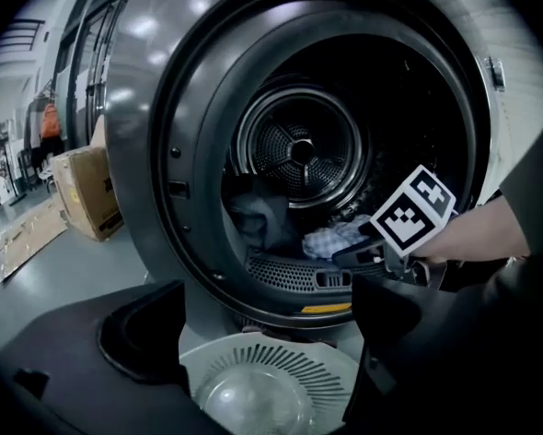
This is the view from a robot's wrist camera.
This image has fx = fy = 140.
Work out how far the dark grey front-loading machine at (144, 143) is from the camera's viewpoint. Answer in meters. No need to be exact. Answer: 0.07
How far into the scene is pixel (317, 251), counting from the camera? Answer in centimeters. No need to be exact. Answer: 31
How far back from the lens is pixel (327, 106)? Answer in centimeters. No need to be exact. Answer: 42
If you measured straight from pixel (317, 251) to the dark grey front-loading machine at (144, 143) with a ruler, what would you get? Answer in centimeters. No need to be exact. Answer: 34
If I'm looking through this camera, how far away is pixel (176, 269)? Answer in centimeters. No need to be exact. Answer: 14
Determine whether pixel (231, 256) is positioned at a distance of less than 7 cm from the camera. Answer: nope
